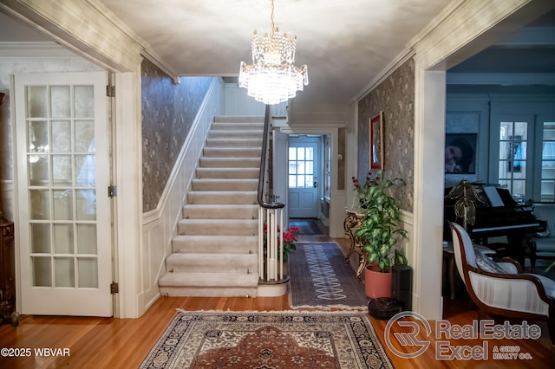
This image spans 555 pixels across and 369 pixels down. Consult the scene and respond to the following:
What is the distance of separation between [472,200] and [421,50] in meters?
1.62

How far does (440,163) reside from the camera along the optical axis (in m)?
2.99

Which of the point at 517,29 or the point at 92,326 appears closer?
the point at 517,29

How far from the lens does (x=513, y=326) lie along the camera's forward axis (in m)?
2.90

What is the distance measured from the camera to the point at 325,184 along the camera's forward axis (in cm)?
874

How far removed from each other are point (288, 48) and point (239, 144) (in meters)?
3.70

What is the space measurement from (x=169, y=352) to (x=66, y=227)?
1.55 metres

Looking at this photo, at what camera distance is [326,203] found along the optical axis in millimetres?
8148

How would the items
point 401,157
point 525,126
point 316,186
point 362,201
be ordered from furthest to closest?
point 316,186, point 525,126, point 362,201, point 401,157

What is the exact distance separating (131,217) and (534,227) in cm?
473

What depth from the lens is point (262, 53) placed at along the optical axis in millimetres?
2338

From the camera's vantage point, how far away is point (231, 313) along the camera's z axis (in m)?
3.20

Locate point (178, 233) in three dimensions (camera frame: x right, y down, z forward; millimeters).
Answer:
(-1258, 621, 4340)

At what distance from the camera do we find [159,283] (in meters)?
3.63

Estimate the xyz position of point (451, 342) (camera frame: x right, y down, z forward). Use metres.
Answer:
(1.36, 1.24, 2.69)

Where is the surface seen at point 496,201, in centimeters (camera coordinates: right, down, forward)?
(286, 22, 448)

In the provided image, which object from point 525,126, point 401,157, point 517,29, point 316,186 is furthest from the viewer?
point 316,186

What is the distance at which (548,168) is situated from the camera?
5.50 meters

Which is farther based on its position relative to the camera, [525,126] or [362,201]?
[525,126]

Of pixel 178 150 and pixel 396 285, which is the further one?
pixel 178 150

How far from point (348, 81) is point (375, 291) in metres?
2.74

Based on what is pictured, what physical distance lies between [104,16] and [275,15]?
1.24 meters

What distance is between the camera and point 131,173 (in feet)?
10.1
